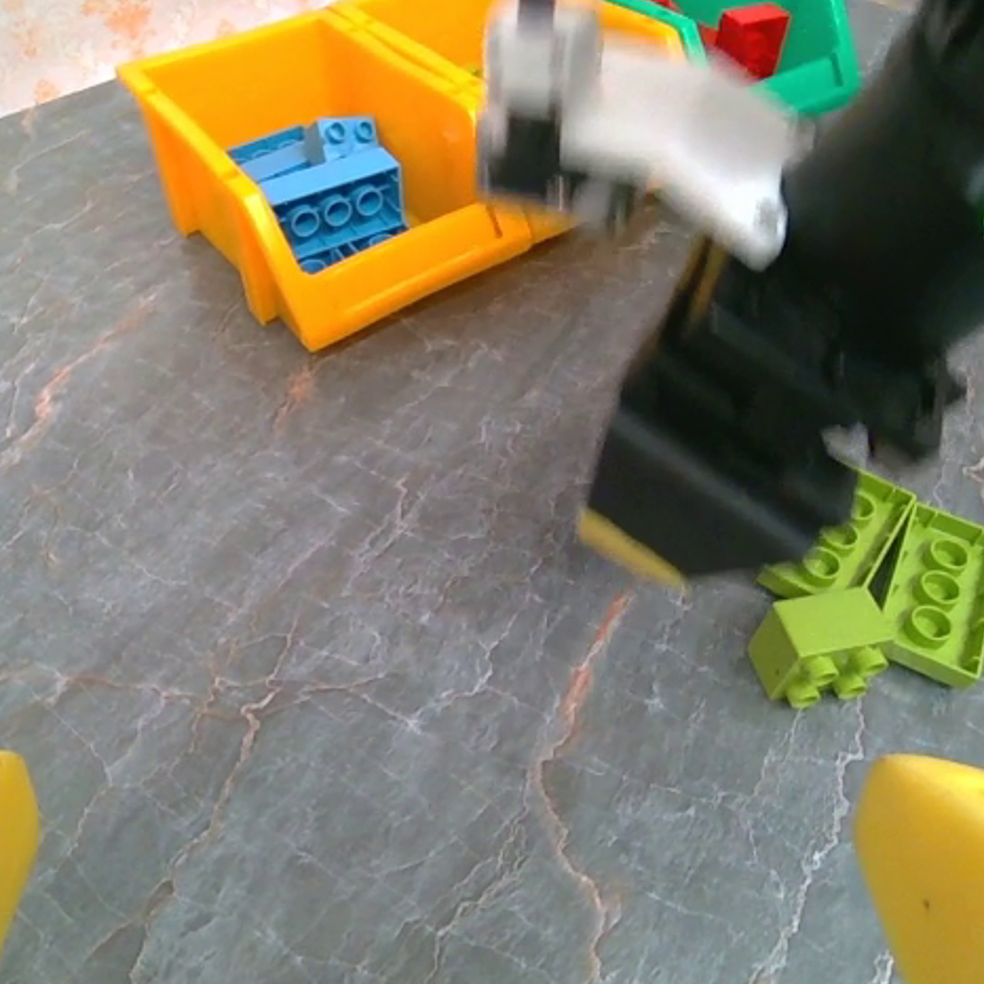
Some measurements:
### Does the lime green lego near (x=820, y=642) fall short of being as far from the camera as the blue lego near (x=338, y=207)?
Yes

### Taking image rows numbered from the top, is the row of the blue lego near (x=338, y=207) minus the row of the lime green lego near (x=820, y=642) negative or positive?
Negative

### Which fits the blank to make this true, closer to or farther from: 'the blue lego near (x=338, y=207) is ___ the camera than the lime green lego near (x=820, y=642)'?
Farther from

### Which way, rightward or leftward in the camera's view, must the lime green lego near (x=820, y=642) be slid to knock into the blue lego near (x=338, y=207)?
Leftward

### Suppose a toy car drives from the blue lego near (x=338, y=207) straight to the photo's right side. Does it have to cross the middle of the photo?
Yes

